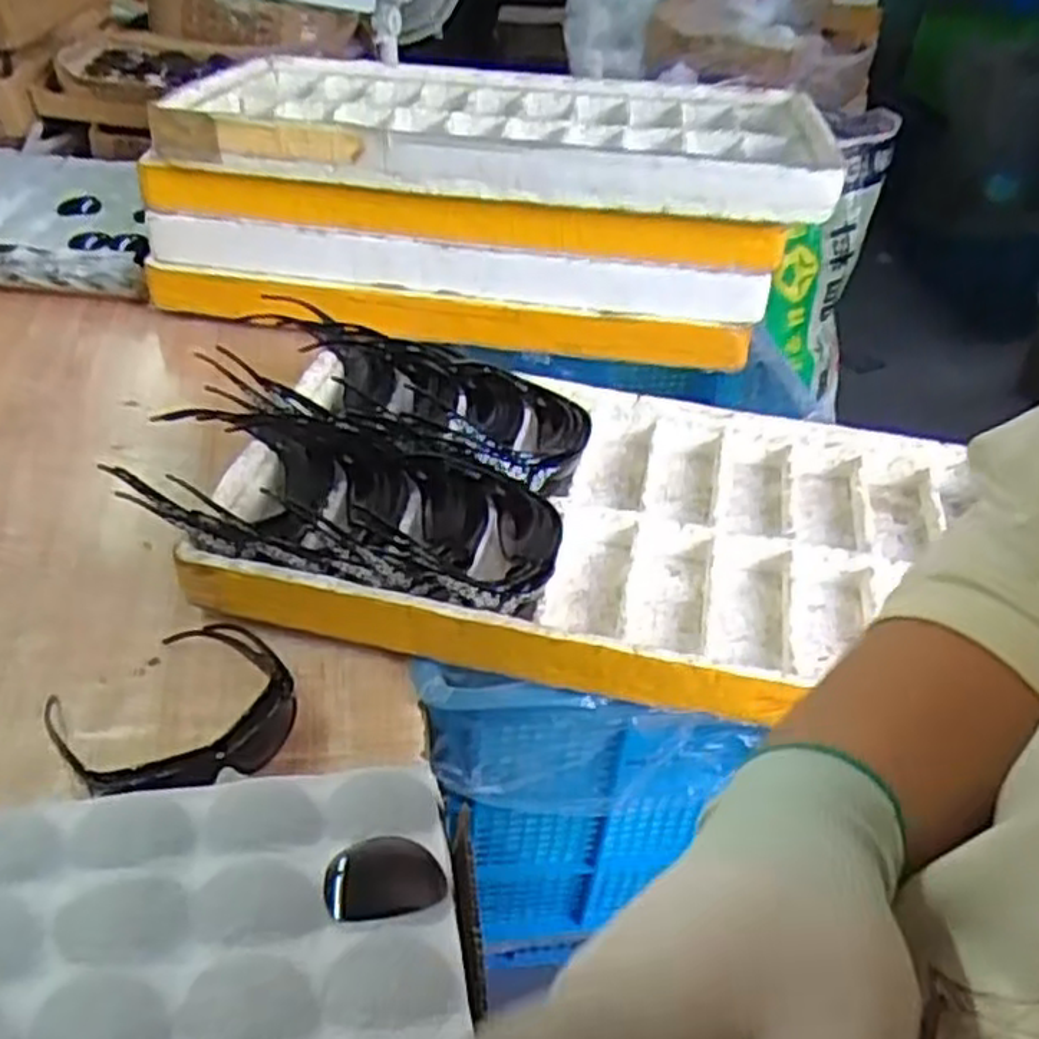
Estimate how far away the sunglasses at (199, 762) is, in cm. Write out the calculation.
Edges: (53, 744), (294, 680)
Physical span ≈ 17.3 cm
Span in the image = √((294 - 53)² + (744 - 680)²) = 249 px
Focal length ≈ 940 px
Distance from the camera = focal length × physical span / span in the image = 940 × 17.3 / 249 = 65.3 cm
